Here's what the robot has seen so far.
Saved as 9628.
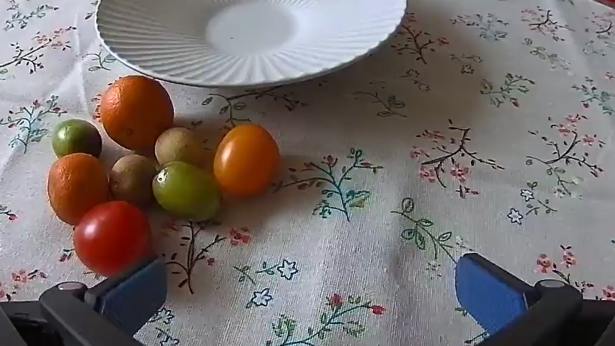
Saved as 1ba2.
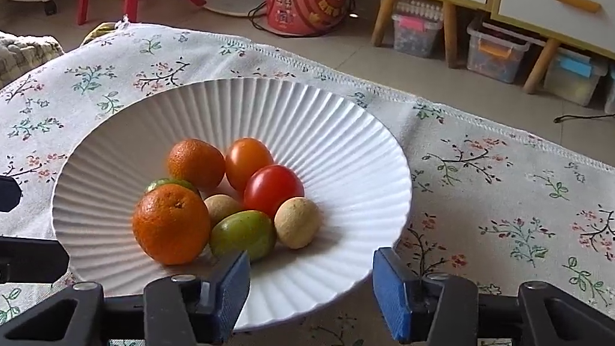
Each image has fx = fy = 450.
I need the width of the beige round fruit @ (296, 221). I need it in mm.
24 mm
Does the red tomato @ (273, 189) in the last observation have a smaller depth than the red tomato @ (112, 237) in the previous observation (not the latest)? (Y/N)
N
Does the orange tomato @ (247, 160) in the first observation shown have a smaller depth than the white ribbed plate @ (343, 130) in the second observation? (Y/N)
Y
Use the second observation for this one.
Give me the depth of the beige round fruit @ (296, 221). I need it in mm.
227 mm
